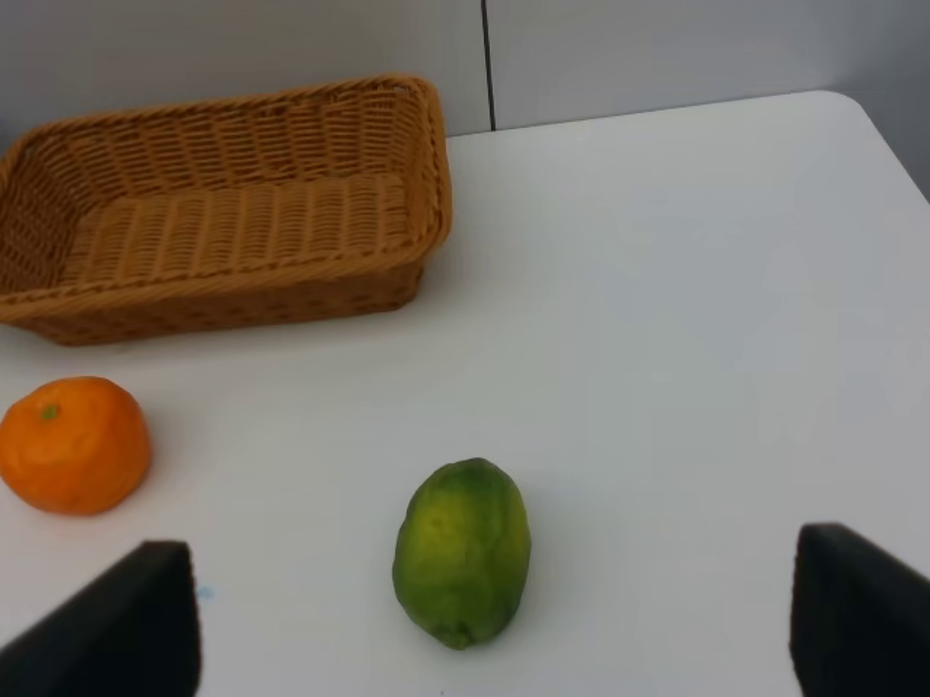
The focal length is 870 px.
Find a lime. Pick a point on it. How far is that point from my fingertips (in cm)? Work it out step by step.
Where the fingertips would meet: pixel (497, 579), depth ≈ 12.0 cm
Lime: pixel (462, 552), depth ≈ 36.1 cm
Forward = object depth - fingertip depth = 36.1 - 12.0 = 24.1 cm
Right of the fingertips ≈ -0.5 cm
Down from the fingertips ≈ 5.1 cm
Total distance = √(forward² + right² + down²) = √(24.1² + (-0.5)² + 5.1²) = 24.6 cm
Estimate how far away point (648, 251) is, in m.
0.558
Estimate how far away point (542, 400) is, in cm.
48.4
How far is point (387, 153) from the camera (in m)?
0.625
